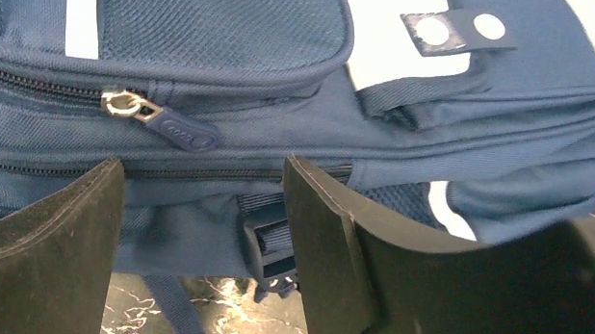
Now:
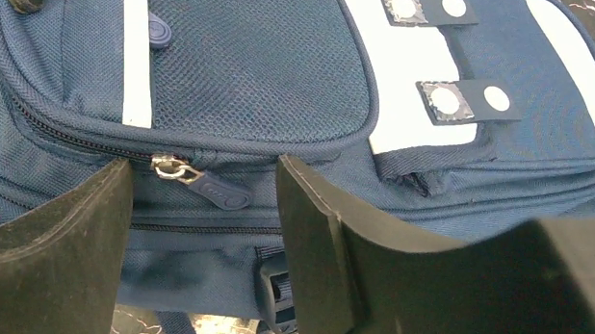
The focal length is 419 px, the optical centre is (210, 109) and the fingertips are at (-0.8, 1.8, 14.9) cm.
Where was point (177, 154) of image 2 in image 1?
[130, 87]
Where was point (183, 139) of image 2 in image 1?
[135, 69]
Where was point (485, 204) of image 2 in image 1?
[481, 140]
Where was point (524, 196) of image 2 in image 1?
[523, 130]
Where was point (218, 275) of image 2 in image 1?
[194, 231]
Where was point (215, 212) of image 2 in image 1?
[179, 153]
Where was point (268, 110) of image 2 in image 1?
[229, 39]
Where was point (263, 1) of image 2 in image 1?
out of view
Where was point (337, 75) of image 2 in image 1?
[308, 4]
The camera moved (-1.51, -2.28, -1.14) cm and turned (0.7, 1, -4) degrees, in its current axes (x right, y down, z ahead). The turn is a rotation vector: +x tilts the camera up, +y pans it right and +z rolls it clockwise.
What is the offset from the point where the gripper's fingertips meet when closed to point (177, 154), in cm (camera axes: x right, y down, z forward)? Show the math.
Same point in image 1: (130, 87)
Lens distortion: small
With the camera's turn undone = (130, 87) rotated by (-0.7, -1, 4) degrees = (124, 86)
Disparity in y = 86 - 154 = -68 px
Pixels from centre = 86 - 109 = -23 px
Depth = (focal length · move down - pixels from centre · move ahead) / disparity = (419 · (-2.28) - (-23) · (-1.14)) / (-68) = (-955.32 - 26.22) / (-68) = -981.54 / (-68) = 14.4 cm
Right of the camera = (x - centre x) · depth / focal length = (177 - 210) · 14.4 / 419 = -1.1 cm
Down from the camera = (y - centre y) · depth / focal length = (154 - 109) · 14.4 / 419 = 1.5 cm
Offset = (right, down, depth) - fingertips = (-1.1, 1.5, 14.4) - (-0.8, 1.8, 14.9) = (-0.3, -0.3, -0.5) cm
Is that point where the fingertips would close? yes
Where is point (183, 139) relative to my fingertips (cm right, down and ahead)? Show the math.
Same point in image 1: (135, 69)
Lens distortion: small
With the camera's turn undone = (135, 69) rotated by (-0.7, -1, 4) degrees = (130, 69)
Disparity in y = 69 - 139 = -70 px
Pixels from centre = 69 - 109 = -40 px
Depth = (focal length · move down - pixels from centre · move ahead) / disparity = (419 · (-2.28) - (-40) · (-1.14)) / (-70) = (-955.32 - 45.6) / (-70) = -1000.92 / (-70) = 14.3 cm
Right of the camera = (x - centre x) · depth / focal length = (183 - 210) · 14.3 / 419 = -0.9 cm
Down from the camera = (y - centre y) · depth / focal length = (139 - 109) · 14.3 / 419 = 1.0 cm
Offset = (right, down, depth) - fingertips = (-0.9, 1.0, 14.3) - (-0.8, 1.8, 14.9) = (-0.1, -0.8, -0.6) cm
Is that point where the fingertips would close? yes
